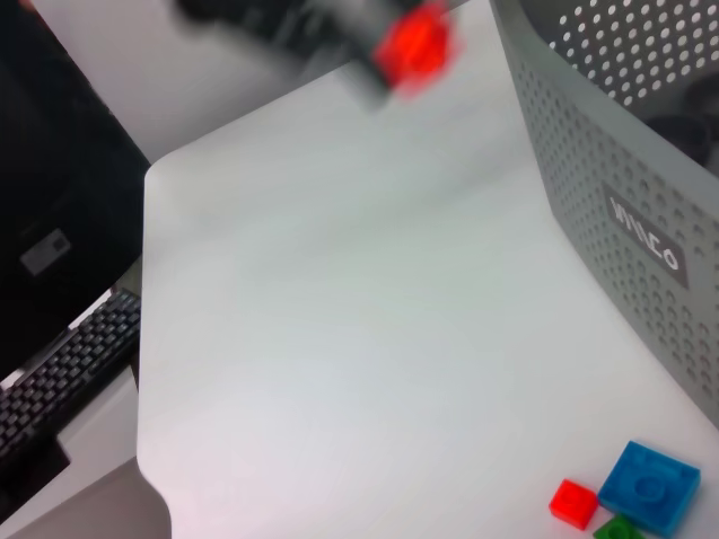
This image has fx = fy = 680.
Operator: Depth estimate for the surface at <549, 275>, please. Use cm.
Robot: About 40.4 cm.
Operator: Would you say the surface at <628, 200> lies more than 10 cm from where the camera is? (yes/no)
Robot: Yes.
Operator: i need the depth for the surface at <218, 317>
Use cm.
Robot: About 50.5 cm.
